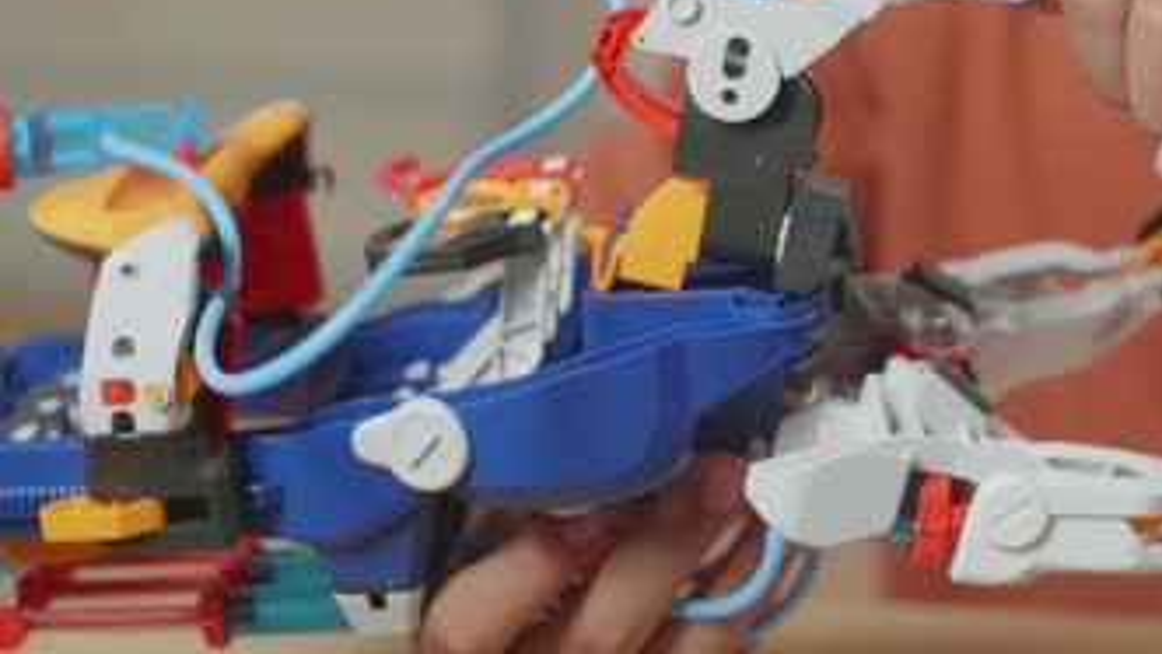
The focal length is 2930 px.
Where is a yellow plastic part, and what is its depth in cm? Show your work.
Pixel: (155, 194)
Endpoints: (40, 232), (306, 127)
Apparent size = √((306 - 40)² + (232 - 127)²) = 286 px
True size ≈ 6.6 cm
Depth = focal length · true size / apparent size = 2930 · 6.6 / 286 = 67.6 cm
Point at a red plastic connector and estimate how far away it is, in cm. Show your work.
Pixel: (502, 169)
Endpoints: (376, 180), (582, 166)
Apparent size = √((582 - 376)² + (180 - 166)²) = 206 px
True size ≈ 4.9 cm
Depth = focal length · true size / apparent size = 2930 · 4.9 / 206 = 69.7 cm
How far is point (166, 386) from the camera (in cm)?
63.6
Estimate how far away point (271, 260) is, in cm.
70.9
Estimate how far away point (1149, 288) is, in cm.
77.0
